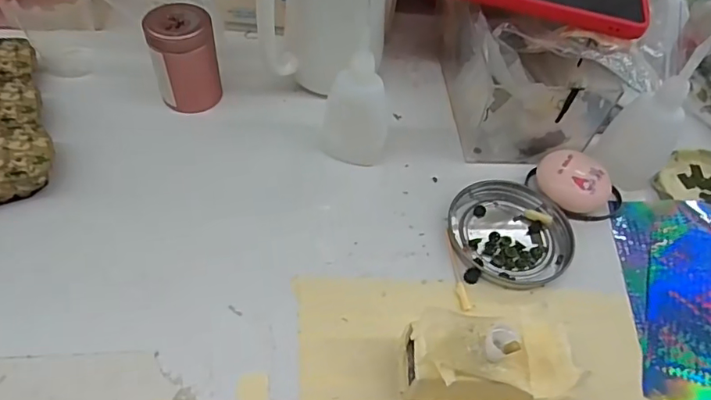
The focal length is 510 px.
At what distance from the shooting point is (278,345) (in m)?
0.27

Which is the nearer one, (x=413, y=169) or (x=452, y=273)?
(x=452, y=273)

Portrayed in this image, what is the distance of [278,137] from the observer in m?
0.37

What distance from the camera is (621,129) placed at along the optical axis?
14.06 inches

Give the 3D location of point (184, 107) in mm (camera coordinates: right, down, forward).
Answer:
(-127, -69, 379)

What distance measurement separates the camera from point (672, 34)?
0.37 metres

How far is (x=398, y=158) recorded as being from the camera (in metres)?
0.37

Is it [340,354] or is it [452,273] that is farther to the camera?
[452,273]

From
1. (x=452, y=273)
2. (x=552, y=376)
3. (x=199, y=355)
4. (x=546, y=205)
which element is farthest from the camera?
(x=546, y=205)

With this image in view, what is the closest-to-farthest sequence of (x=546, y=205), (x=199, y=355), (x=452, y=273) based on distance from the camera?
(x=199, y=355), (x=452, y=273), (x=546, y=205)

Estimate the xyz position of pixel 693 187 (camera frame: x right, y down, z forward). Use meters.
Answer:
(0.250, -0.010, 0.376)

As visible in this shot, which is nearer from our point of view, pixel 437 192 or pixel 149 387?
pixel 149 387

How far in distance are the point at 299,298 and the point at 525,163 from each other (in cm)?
19.7

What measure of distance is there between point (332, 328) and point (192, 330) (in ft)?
0.25

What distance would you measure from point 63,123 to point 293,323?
222mm

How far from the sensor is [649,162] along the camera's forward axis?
357mm

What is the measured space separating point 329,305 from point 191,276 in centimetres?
8.3

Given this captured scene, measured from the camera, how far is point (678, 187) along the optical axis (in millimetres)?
374

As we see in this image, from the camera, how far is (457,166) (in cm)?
36.8

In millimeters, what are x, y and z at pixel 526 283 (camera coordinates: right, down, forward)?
(104, 51, 311)

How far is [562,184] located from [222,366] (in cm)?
24.1

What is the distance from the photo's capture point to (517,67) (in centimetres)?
35.9

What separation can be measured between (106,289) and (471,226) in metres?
0.23
